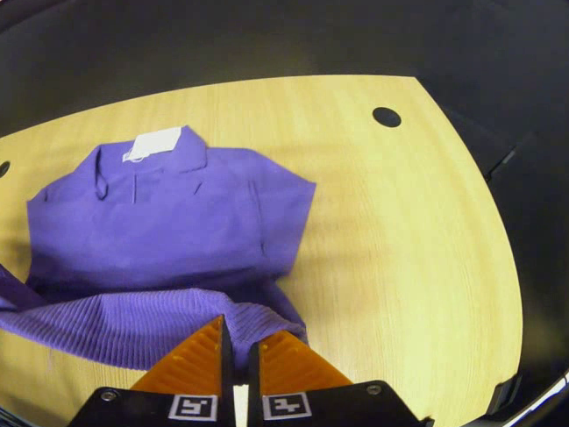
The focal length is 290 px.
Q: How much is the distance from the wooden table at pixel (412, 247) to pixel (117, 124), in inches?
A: Just about 21.9 in.
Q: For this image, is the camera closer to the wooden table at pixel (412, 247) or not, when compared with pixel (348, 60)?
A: Yes.
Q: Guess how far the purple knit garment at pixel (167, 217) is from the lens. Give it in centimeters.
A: Maybe 35.5 cm.
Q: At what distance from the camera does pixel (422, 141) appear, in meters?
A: Looks like 0.446 m.
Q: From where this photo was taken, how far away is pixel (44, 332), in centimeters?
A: 11.4 cm from the camera.
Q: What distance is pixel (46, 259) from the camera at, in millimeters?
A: Around 300 mm.
